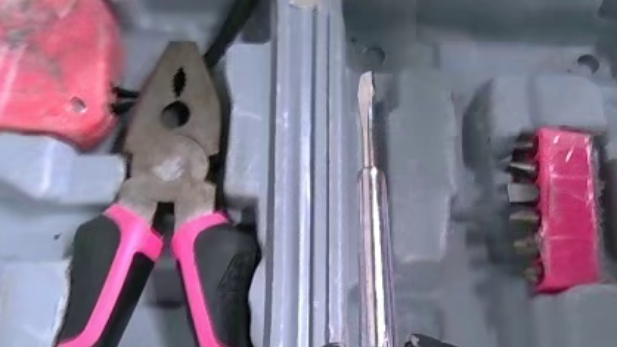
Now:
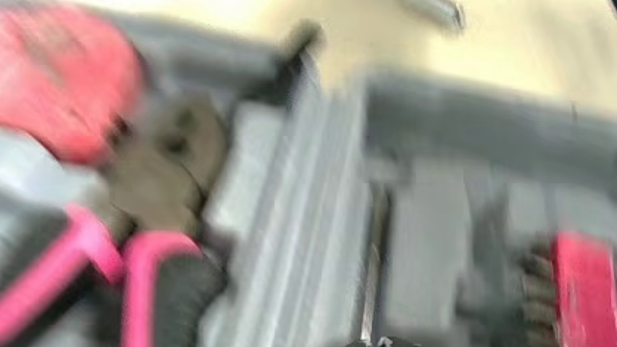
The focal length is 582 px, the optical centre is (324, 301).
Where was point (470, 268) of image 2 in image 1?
[460, 175]
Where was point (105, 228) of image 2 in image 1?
[147, 223]
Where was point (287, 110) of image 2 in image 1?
[269, 40]
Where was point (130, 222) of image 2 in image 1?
[162, 206]
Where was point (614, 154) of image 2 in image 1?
[599, 7]
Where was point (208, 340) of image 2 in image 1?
[258, 308]
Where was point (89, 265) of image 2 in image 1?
[146, 261]
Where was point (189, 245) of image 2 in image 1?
[220, 223]
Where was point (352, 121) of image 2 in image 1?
[334, 42]
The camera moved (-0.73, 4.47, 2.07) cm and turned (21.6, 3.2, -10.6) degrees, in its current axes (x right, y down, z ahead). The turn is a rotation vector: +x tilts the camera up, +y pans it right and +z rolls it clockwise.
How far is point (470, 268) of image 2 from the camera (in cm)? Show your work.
Same point in image 1: (460, 175)
Lens distortion: small
With the camera's turn undone = (460, 175) rotated by (-21.6, -3.2, 10.6) degrees = (426, 420)
Parallax in y = 420 − 268 = 152 px
Pixels from centre = 420 − 301 = 119 px
Depth = (focal length × move down − pixels from centre × move ahead) ÷ parallax = (582 × 4.47 − 119 × 2.07) ÷ 152 = (2601.54 − 246.33) ÷ 152 = 2355.21 ÷ 152 = 15.5 cm
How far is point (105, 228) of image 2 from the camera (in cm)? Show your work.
Same point in image 1: (147, 223)
Lens distortion: small
With the camera's turn undone = (147, 223) rotated by (-21.6, -3.2, 10.6) degrees = (106, 409)
Parallax in y = 409 − 228 = 181 px
Pixels from centre = 409 − 301 = 108 px
Depth = (focal length × move down − pixels from centre × move ahead) ÷ parallax = (582 × 4.47 − 108 × 2.07) ÷ 181 = (2601.54 − 223.56) ÷ 181 = 2377.98 ÷ 181 = 13.1 cm
